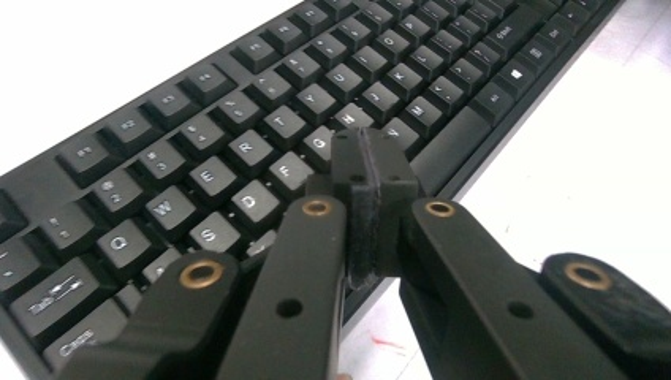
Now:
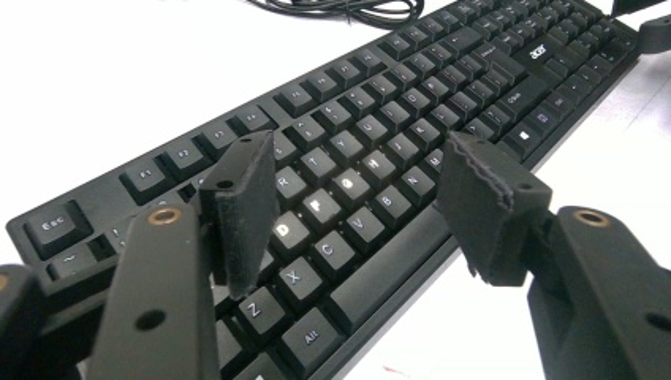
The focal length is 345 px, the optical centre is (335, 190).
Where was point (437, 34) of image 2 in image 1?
out of view
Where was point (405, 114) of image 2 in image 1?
[382, 60]
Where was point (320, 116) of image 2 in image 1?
[284, 70]
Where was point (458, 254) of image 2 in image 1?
hidden
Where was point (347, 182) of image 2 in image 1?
[319, 142]
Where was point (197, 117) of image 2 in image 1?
[147, 84]
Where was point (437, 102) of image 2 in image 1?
[417, 43]
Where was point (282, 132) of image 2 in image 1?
[242, 91]
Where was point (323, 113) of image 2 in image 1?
[288, 66]
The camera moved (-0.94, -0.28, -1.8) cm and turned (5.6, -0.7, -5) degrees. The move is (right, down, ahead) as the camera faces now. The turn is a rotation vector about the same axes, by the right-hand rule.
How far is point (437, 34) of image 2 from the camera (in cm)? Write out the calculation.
Match in image 1: out of view, so can't triangulate
Estimated depth ≈ 23.8 cm
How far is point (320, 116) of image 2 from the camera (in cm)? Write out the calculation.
Match in image 1: (284, 70)
Lens distortion: small
Corrected for the turn = (284, 70) rotated by (-5.6, 0.7, 5) degrees = (299, 103)
Parallax in x = 299 - 320 = -21 px
Pixels from centre = 299 - 335 = -36 px
Depth = (focal length × move right - pixels from centre × move ahead) / parallax = (345 × (-0.94) - (-36) × (-1.8)) / (-21) = (-324.3 - 64.8) / (-21) = -389.1 / (-21) = 18.5 cm
